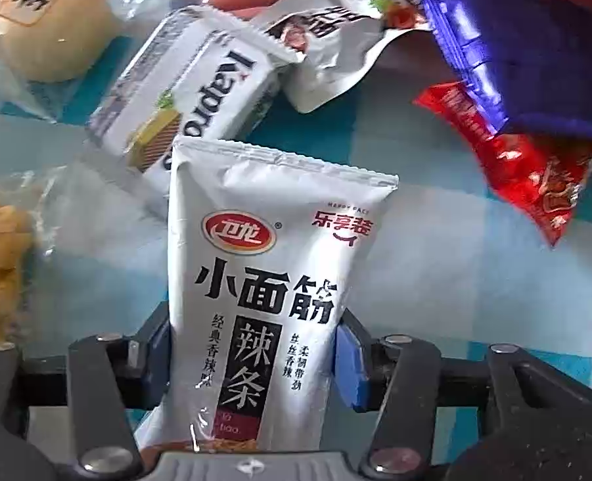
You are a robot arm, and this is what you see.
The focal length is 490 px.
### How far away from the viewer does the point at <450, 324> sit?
18.0 centimeters

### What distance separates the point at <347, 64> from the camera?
19.6 centimeters

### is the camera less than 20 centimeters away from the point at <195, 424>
yep

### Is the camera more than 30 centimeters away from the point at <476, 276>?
nope

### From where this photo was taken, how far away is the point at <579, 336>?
17.8 centimeters

